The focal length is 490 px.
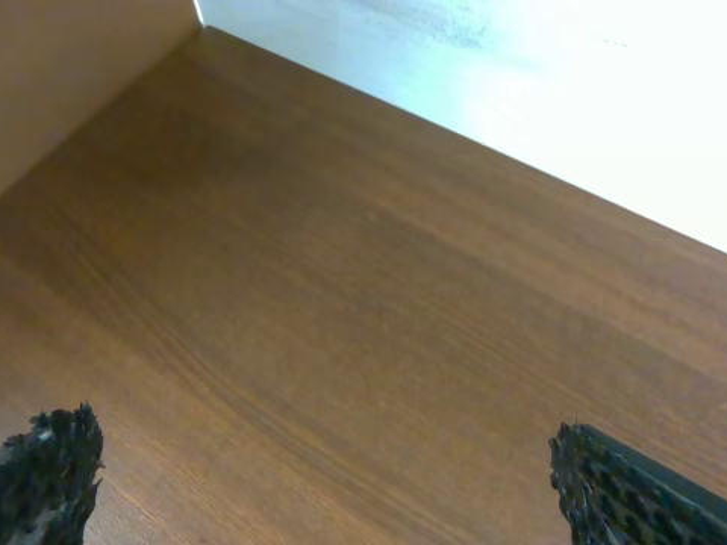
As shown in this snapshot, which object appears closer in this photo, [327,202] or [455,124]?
[327,202]

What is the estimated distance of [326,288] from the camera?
0.508 m

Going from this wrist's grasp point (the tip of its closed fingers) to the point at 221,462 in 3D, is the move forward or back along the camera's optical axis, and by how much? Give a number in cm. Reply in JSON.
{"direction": "forward", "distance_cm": 32.7}

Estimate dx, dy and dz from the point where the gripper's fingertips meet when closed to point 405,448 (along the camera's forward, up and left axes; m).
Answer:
(0.338, -0.121, -0.042)

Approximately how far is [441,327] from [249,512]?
242 millimetres

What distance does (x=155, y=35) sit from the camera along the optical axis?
0.651m

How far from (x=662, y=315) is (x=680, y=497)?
1.646 feet

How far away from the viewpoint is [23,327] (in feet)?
1.560

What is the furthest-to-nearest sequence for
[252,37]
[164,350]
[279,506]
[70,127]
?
[252,37]
[70,127]
[164,350]
[279,506]

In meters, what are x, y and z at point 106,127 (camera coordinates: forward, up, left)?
(0.611, 0.185, 0.329)

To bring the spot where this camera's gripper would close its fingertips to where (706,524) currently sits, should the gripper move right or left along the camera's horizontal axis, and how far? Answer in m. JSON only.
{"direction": "right", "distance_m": 0.051}

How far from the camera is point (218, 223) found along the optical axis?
0.544 meters

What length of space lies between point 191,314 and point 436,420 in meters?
0.260

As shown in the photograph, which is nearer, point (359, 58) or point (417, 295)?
point (417, 295)

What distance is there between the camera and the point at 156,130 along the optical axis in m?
0.610

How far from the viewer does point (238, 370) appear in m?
0.462

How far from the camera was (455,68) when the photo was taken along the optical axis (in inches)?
21.62

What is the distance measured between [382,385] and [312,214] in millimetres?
208

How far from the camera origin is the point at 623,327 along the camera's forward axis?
1.629 ft

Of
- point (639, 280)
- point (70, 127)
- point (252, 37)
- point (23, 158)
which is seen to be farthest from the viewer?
point (252, 37)

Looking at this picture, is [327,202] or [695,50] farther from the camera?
[327,202]

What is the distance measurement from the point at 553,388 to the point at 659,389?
98mm

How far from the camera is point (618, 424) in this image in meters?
0.451

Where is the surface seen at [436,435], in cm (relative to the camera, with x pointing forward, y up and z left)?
(44.0, -14.5, -6.5)

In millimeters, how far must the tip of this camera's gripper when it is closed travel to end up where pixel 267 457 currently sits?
363

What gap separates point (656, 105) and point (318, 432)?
1.411 feet

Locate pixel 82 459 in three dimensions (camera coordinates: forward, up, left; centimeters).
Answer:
(8.1, -3.2, 4.8)
